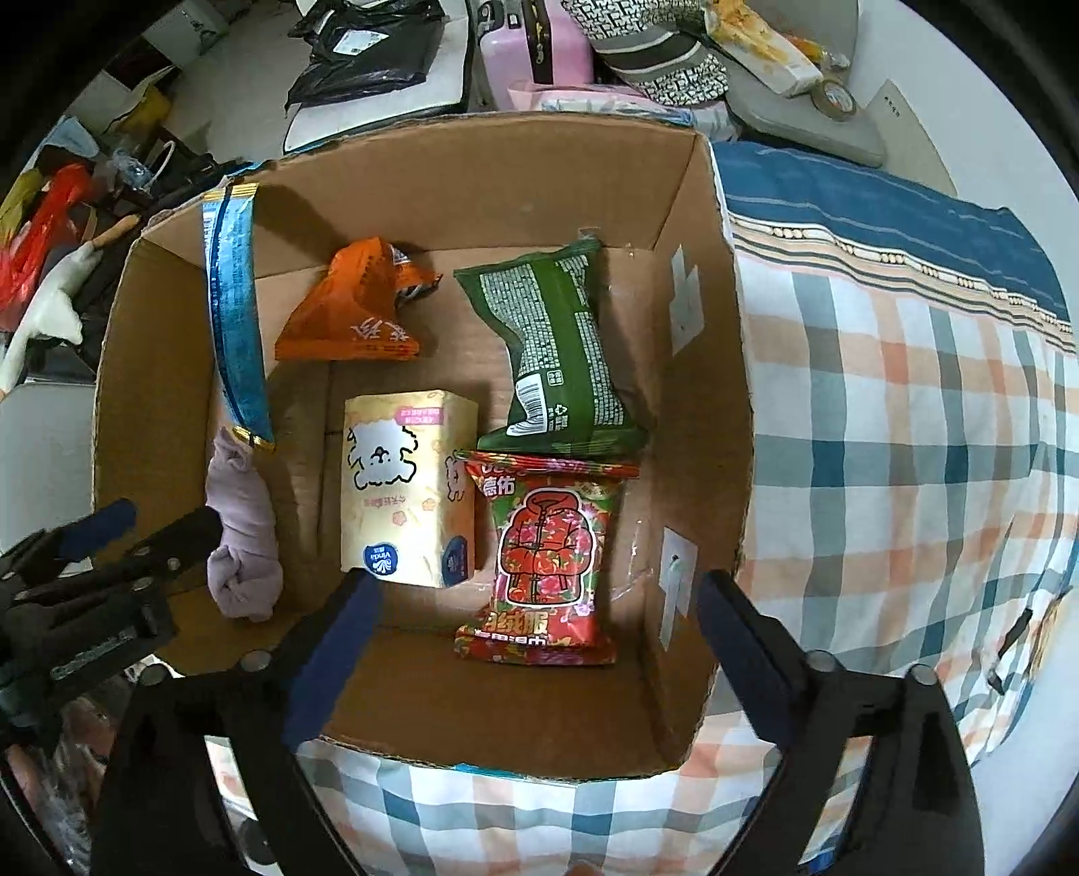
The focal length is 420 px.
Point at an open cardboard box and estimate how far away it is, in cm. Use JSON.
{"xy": [729, 377], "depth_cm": 12.8}
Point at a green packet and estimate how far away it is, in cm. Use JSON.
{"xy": [563, 356], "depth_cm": 17.4}
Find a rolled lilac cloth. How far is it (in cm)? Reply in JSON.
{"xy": [240, 532], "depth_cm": 19.4}
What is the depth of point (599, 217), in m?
0.195
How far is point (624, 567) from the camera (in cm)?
21.9
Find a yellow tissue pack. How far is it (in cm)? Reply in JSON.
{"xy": [400, 491], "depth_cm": 18.2}
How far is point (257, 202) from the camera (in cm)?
15.6
